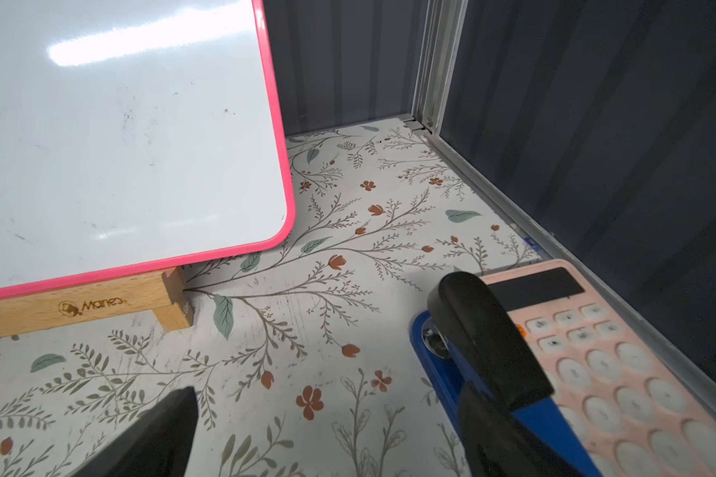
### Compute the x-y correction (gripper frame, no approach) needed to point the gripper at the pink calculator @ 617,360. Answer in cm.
right: 16.7; down: 4.2

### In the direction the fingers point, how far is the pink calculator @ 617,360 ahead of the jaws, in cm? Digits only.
5.7

